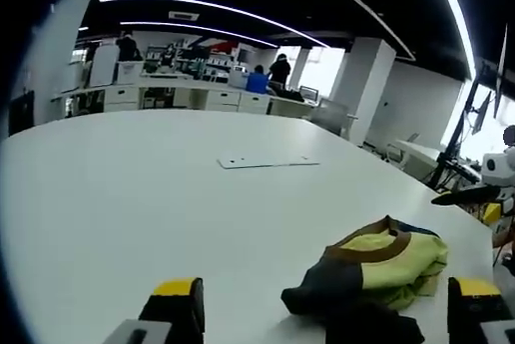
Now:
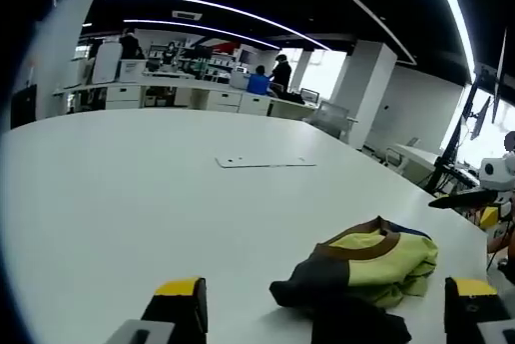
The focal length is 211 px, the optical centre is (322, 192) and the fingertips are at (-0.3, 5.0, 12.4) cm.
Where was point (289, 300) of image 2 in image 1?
[301, 308]
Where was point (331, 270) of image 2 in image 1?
[344, 274]
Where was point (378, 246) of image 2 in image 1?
[390, 247]
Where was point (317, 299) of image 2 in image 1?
[330, 305]
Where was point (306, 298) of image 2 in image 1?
[319, 304]
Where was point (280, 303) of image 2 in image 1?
[292, 311]
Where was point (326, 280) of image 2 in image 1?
[339, 285]
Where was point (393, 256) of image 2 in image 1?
[405, 257]
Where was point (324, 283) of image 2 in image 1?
[337, 288]
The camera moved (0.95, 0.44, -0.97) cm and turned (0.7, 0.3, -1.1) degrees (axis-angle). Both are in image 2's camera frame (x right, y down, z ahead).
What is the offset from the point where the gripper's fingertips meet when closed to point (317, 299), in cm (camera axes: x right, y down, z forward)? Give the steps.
Same point in image 1: (330, 305)
Lens distortion: too large to triangulate
Depth ≈ 18.4 cm
Right of the camera ≈ -0.5 cm
Down from the camera ≈ 10.3 cm
From the fingertips = (right, down, depth) - fingertips = (-0.5, 10.3, 18.4) - (-0.3, 5.0, 12.4) = (-0.2, 5.3, 6.0) cm
If I closed now, would that point be between the fingertips? no
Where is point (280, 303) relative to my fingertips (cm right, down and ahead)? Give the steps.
Same point in image 1: (292, 311)
Lens distortion: too large to triangulate
Depth ≈ 17.8 cm
Right of the camera ≈ -4.0 cm
Down from the camera ≈ 10.6 cm
From the fingertips = (right, down, depth) - fingertips = (-4.0, 10.6, 17.8) - (-0.3, 5.0, 12.4) = (-3.7, 5.6, 5.4) cm
If I closed now, would that point be between the fingertips? no
